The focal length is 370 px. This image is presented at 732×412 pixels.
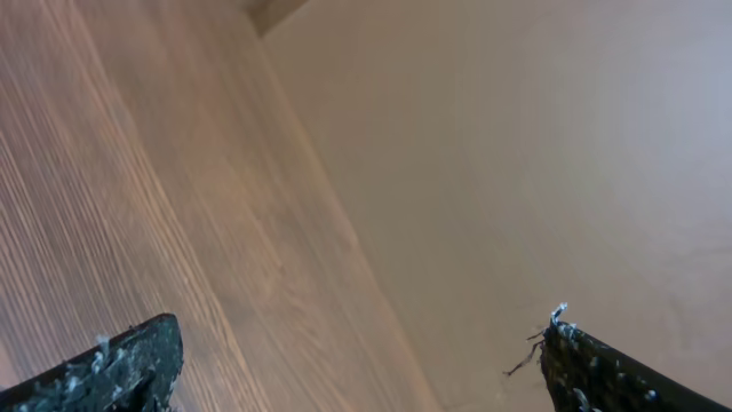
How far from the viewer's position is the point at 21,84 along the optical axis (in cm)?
30.2

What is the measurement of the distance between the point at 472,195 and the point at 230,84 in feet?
1.433

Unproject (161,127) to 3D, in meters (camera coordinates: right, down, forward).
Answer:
(-0.230, -0.088, 0.412)

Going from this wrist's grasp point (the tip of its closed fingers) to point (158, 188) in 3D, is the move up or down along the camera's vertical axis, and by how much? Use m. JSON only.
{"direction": "up", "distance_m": 0.052}

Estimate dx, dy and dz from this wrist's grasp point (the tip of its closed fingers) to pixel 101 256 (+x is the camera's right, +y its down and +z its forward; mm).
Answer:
(-213, 7, 201)

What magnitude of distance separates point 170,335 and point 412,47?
650 millimetres

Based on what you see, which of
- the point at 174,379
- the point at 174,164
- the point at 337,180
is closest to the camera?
the point at 174,379

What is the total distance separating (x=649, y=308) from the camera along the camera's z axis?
23.08 inches

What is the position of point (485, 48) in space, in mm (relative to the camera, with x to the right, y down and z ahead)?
(195, -260, 610)

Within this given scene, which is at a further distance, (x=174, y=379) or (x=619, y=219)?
(x=619, y=219)

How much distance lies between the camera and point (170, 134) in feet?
1.378

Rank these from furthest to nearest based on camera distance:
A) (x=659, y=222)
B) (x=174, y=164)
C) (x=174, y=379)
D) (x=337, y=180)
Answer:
1. (x=337, y=180)
2. (x=659, y=222)
3. (x=174, y=164)
4. (x=174, y=379)

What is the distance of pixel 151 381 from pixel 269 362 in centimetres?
34.4

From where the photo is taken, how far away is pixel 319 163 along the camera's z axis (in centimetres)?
72.2

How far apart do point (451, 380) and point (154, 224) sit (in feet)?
1.966

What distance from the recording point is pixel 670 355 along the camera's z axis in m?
0.586

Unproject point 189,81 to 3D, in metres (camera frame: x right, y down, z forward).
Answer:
(-0.235, -0.164, 0.487)

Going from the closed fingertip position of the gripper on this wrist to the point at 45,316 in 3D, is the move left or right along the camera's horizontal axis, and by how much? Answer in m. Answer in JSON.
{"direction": "left", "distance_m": 0.217}

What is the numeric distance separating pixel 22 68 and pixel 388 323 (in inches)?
23.10

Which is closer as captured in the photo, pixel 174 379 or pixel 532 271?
pixel 174 379

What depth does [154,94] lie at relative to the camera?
42.5 centimetres

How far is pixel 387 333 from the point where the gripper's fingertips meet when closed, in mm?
586

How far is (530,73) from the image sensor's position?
59.4cm

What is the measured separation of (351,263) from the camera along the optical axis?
655 millimetres

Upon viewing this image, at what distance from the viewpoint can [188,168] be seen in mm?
419

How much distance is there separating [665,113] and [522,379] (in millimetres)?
492

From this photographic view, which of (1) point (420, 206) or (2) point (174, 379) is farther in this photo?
(1) point (420, 206)
